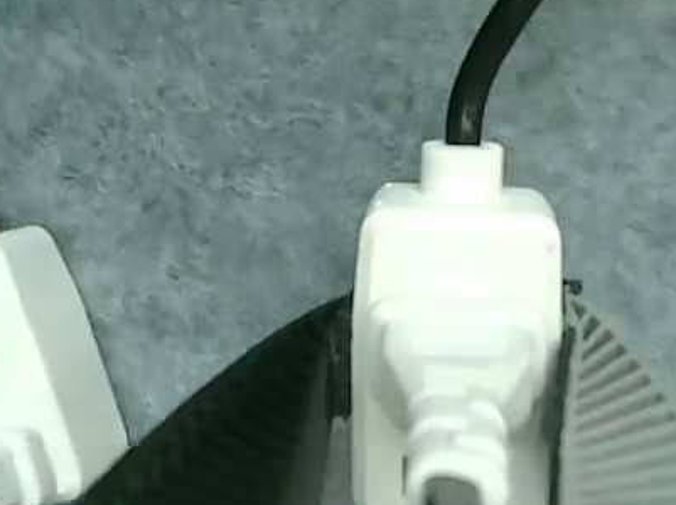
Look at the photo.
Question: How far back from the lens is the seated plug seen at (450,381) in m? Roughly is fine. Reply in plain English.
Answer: About 0.10 meters.

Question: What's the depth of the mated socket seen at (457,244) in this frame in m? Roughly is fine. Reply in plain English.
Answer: It's 0.11 meters away.

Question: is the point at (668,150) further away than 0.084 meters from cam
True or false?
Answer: true

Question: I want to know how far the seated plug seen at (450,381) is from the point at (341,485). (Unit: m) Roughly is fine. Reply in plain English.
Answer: Looks like 0.06 meters.

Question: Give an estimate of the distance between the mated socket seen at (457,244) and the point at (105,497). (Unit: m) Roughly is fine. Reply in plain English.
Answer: It's about 0.05 meters.

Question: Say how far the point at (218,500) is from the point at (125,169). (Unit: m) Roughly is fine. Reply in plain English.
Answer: Roughly 0.08 meters in a straight line.

